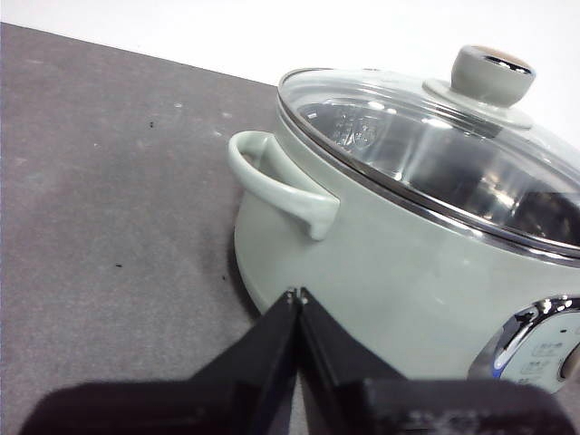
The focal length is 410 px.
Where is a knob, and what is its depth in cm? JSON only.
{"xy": [488, 76], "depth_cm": 23.3}
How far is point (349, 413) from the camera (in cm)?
6.3
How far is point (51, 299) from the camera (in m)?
0.251
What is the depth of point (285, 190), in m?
0.190
